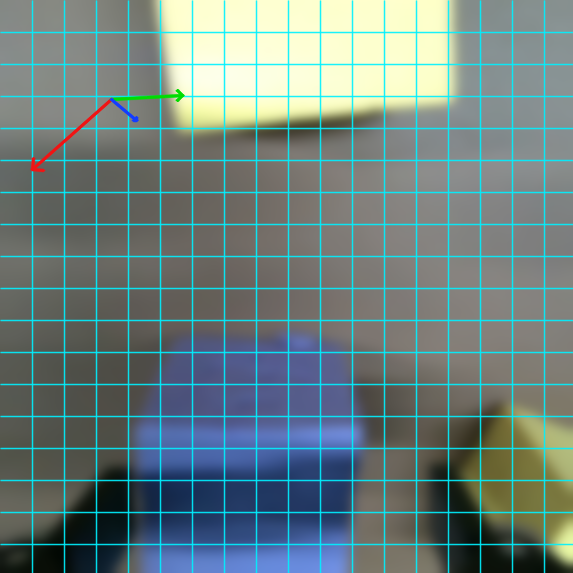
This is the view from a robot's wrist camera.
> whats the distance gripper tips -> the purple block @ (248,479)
3 centimetres
